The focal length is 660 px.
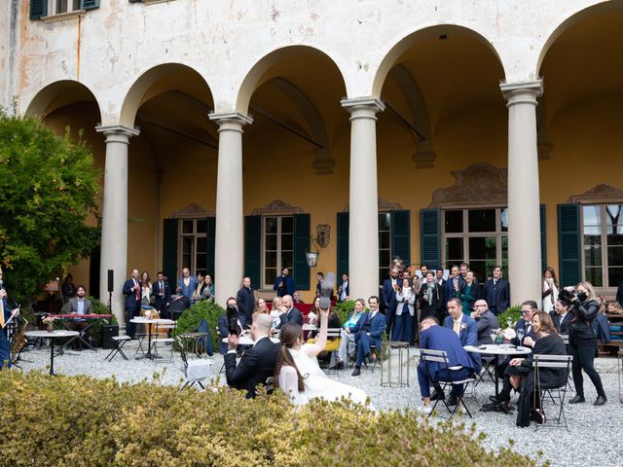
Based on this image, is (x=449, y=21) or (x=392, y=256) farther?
(x=392, y=256)

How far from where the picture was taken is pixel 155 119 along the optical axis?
19969 mm

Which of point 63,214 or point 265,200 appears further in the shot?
point 265,200

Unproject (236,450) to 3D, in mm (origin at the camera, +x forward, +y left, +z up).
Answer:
(3707, 424, -1222)

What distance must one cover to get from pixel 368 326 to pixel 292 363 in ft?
20.0

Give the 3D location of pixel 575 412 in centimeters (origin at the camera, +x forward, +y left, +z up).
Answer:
(802, -321, -217)

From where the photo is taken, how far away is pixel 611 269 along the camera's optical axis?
1620cm

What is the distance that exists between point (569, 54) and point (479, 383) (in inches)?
343

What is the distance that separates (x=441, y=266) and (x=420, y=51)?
225 inches

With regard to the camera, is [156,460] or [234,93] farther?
[234,93]

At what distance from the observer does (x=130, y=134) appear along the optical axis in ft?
51.3

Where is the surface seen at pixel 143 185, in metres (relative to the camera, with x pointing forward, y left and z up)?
(20.94, 5.33, 1.53)

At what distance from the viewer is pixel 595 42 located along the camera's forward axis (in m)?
14.3

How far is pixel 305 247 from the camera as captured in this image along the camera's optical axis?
63.1 feet

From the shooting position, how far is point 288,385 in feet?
16.6

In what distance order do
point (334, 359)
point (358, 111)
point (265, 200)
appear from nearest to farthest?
point (334, 359)
point (358, 111)
point (265, 200)

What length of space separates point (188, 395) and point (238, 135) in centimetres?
1041

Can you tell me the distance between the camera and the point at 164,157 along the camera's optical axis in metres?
21.6

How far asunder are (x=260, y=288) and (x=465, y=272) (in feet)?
25.2

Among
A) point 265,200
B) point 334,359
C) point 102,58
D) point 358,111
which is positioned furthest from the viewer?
point 265,200

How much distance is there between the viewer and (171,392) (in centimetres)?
459

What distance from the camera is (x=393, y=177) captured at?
1856 cm

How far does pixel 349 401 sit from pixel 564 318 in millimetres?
6222
